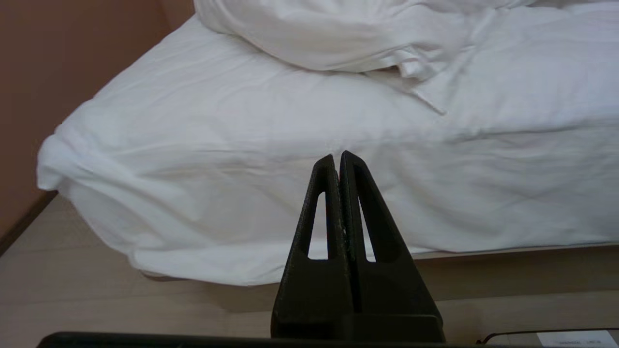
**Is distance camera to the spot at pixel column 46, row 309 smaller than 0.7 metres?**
no

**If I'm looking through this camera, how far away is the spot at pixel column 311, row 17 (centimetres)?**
~45.3 centimetres

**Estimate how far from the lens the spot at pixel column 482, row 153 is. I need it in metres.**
~0.432 metres

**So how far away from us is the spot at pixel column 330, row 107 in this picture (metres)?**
~0.451 metres

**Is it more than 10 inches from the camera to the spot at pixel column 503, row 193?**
yes

